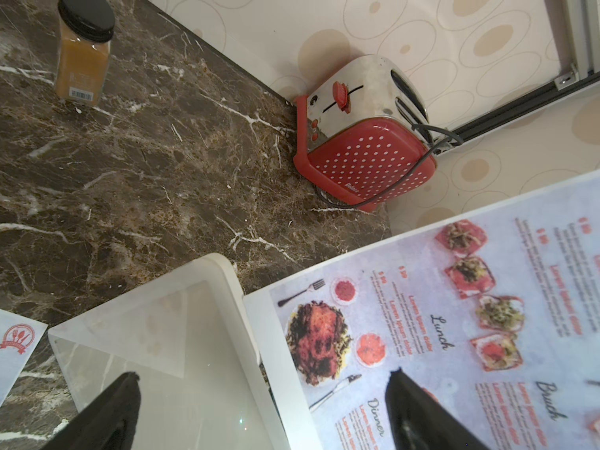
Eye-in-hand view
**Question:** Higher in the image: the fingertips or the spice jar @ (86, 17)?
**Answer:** The spice jar @ (86, 17) is higher in the image.

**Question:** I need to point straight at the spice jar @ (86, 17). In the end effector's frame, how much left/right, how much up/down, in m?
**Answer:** Move the gripper 0.152 metres left and 0.144 metres up.

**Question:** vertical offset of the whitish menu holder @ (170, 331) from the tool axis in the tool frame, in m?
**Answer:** Move the gripper 0.027 metres down.

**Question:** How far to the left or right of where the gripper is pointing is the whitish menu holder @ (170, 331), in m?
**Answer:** Close to 0.052 metres left.

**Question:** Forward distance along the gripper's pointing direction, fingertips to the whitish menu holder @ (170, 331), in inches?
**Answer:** Estimated 2.0 inches.

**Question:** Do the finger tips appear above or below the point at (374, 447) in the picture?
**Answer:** In the picture, the finger tips are above the point at (374, 447).

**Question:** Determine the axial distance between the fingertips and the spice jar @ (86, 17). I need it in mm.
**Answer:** Approximately 225 millimetres.

